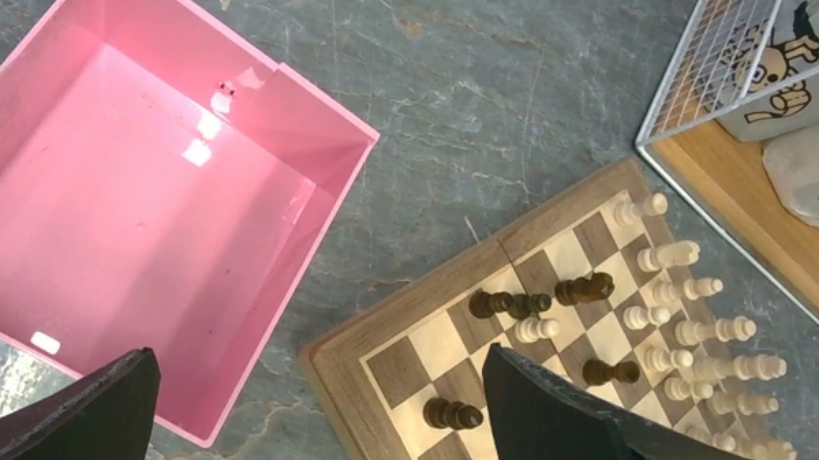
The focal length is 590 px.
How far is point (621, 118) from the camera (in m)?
0.460
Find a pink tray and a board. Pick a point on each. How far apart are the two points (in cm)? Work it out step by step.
Pink tray: at (103, 221), depth: about 30.3 cm
Board: at (400, 355), depth: about 33.1 cm
Offset in the image plane: about 17.2 cm
Depth offset = 33.1 - 30.3 = 2.8 cm
Distance = sqrt(offset in the image plane^2 + depth offset^2) = sqrt(17.2^2 + 2.8^2) = 17.4 cm
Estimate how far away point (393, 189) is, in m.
0.374
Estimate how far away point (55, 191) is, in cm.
29.7
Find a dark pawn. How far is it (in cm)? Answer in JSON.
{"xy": [452, 415], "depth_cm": 30.5}
